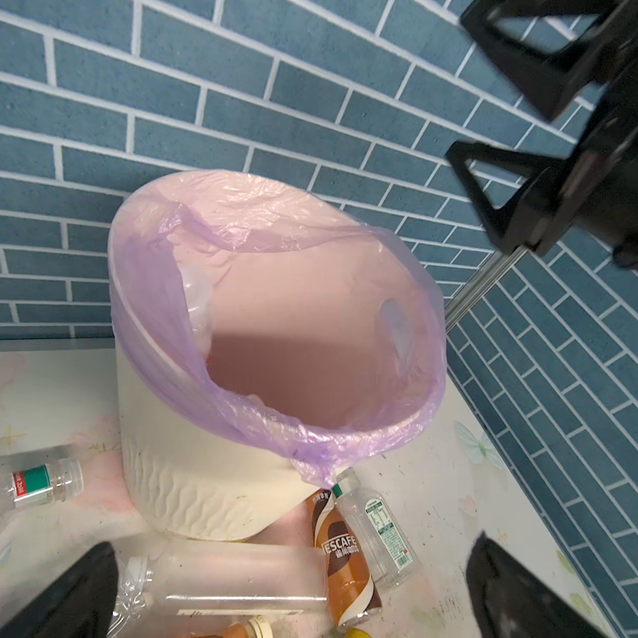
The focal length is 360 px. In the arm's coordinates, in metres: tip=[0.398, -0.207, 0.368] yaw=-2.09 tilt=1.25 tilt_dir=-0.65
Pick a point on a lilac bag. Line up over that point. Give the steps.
Lilac bag: pixel (316, 335)
Where the gripper would land: below the picture
Offset right in the picture ≈ 0.114 m
Offset up in the picture ≈ 0.291 m
Picture right, in the arm's axes = (cos(yaw), sin(yaw)) = (cos(-2.09), sin(-2.09)) = (-0.496, -0.868)
Picture up, in the arm's axes = (-sin(yaw), cos(yaw)) = (0.868, -0.496)
Move = offset right × picture right + offset up × picture up = 0.114 × (-0.496, -0.868) + 0.291 × (0.868, -0.496) = (0.196, -0.243) m
Target = tip + move = (0.398, -0.207) + (0.196, -0.243) = (0.594, -0.450) m
Distance to move = √(0.196² + (-0.243)²) = 0.312 m
Lined up to begin with (within 0.02 m)? 0.312 ≥ 0.02, so no
